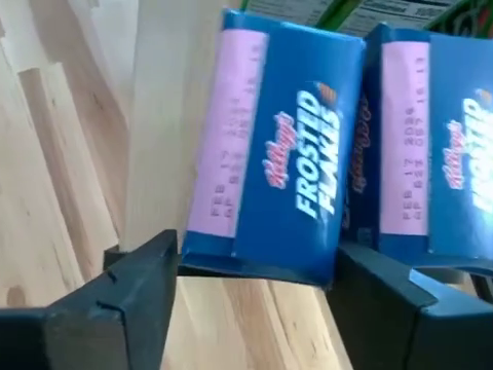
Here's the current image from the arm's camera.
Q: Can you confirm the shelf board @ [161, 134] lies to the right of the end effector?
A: No
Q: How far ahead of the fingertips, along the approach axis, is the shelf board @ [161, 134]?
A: About 11.0 centimetres
